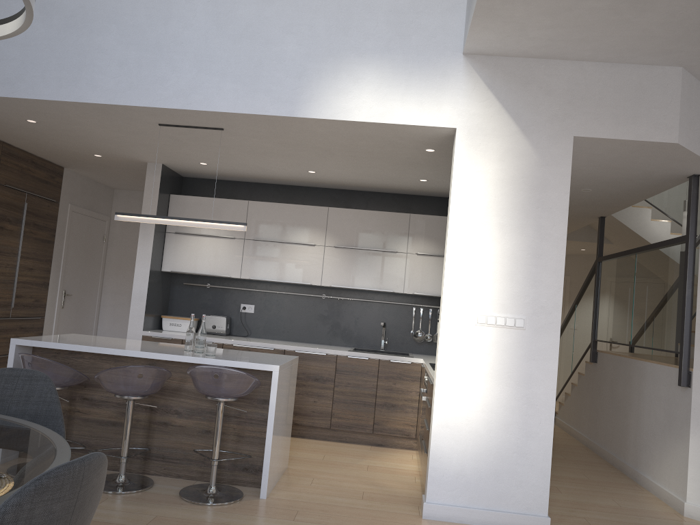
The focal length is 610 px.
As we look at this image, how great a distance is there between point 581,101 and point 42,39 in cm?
369

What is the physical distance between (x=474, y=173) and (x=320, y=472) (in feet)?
8.20

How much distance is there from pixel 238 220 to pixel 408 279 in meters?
1.82

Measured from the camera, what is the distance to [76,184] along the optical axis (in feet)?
22.9

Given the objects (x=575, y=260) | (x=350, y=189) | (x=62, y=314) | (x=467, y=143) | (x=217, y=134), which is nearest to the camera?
(x=467, y=143)

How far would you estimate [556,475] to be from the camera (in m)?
5.18

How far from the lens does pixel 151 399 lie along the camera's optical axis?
4.18 metres

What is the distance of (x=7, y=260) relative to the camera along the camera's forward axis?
585 centimetres

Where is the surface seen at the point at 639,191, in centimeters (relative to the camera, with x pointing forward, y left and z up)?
(528, -252, 62)

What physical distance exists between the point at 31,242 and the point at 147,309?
1468 millimetres

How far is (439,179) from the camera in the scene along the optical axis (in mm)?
5534

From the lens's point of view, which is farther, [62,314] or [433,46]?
[62,314]

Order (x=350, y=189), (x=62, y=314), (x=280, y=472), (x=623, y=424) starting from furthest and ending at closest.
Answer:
(x=62, y=314), (x=350, y=189), (x=623, y=424), (x=280, y=472)

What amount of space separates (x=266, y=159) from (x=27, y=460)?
4.00 meters

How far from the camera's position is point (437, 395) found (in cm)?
385

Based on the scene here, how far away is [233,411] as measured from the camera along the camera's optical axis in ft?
13.6

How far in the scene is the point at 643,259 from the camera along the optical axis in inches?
213

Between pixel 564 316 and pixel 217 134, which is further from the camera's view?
pixel 564 316

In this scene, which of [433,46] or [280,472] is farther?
[280,472]

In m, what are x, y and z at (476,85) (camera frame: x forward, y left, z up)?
(3.98, -0.83, 1.16)

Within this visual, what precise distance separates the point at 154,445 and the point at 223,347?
170cm

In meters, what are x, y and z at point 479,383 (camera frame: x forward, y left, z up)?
(3.83, -0.82, -0.76)

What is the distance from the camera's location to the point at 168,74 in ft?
13.6
